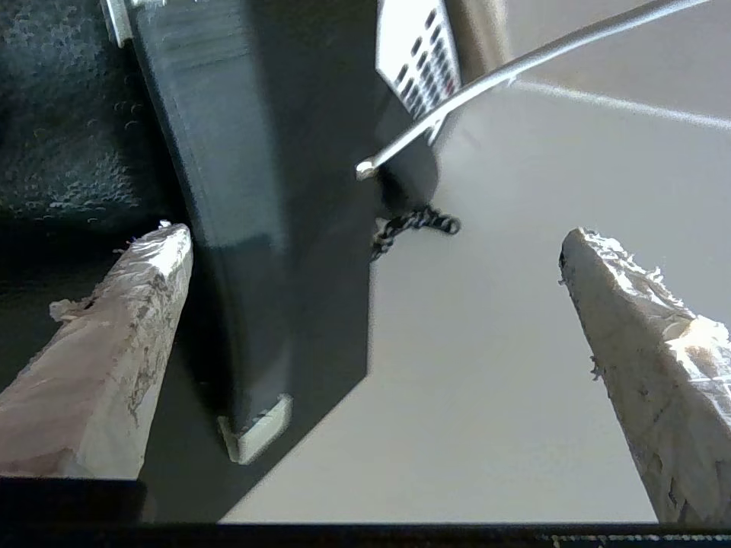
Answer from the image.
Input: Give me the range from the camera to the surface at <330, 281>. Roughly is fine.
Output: 21 centimetres
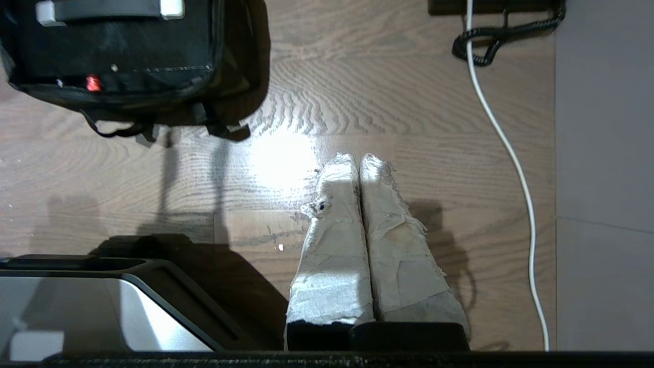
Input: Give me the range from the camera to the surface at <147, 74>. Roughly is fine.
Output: 45 centimetres
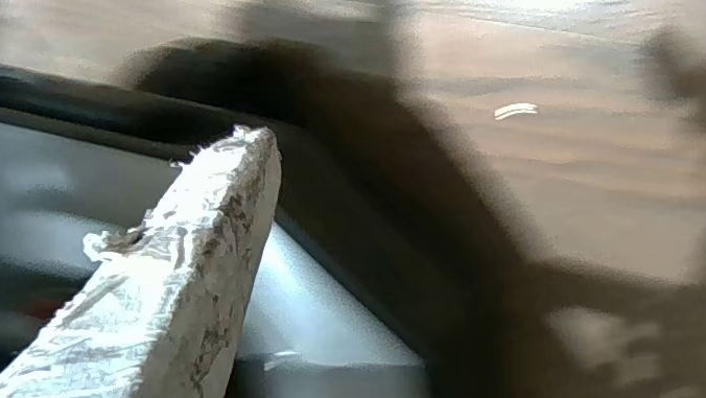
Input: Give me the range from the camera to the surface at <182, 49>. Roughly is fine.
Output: 68 centimetres
